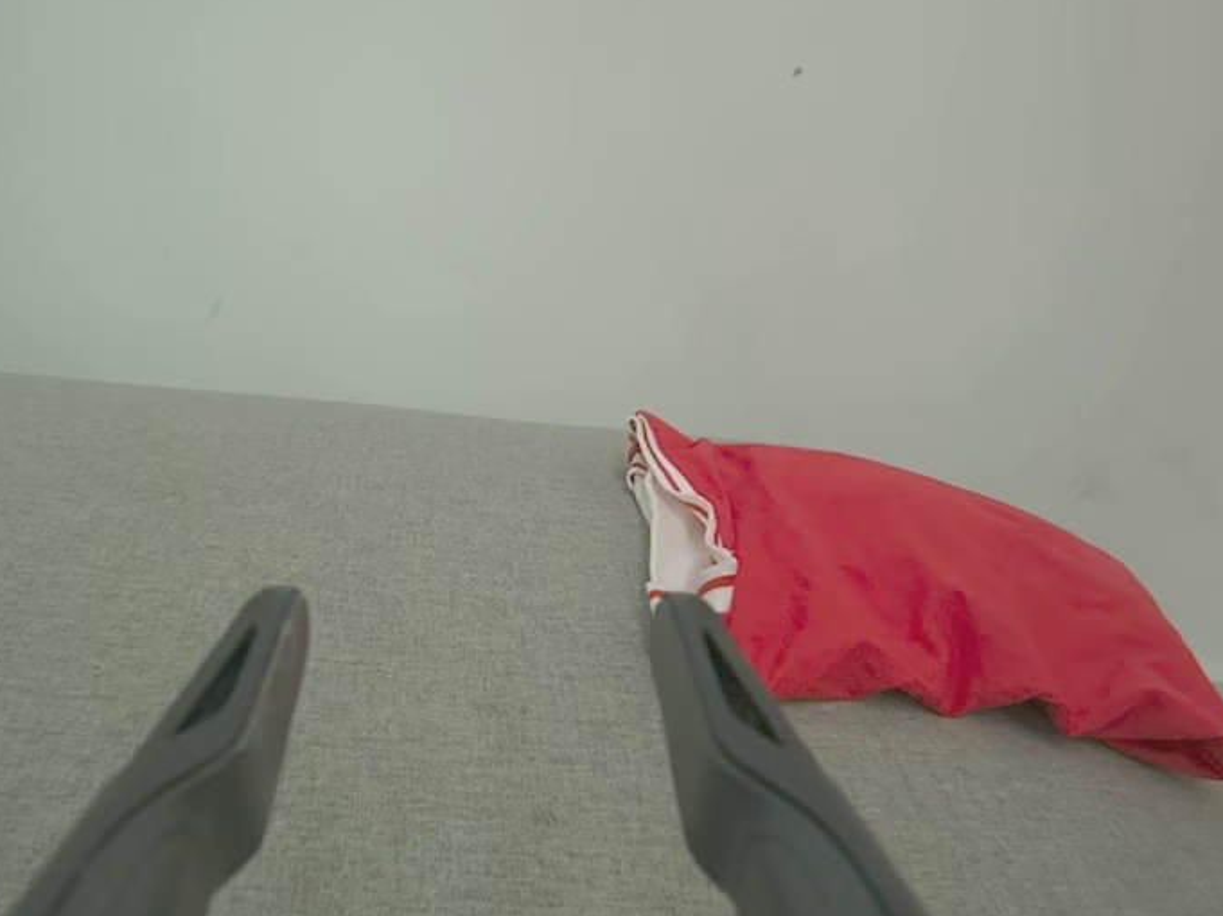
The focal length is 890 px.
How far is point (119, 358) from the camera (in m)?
0.64
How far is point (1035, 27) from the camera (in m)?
0.57
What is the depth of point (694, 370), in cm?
66.6
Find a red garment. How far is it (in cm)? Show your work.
Location: (911, 586)
Opposite edges: (653, 543), (1193, 657)
Apparent size = √((1193 - 653)² + (657 - 543)²) = 552 px
Physical size ≈ 19.3 cm
Distance = focal length · physical size / apparent size = 890 · 19.3 / 552 = 31.1 cm
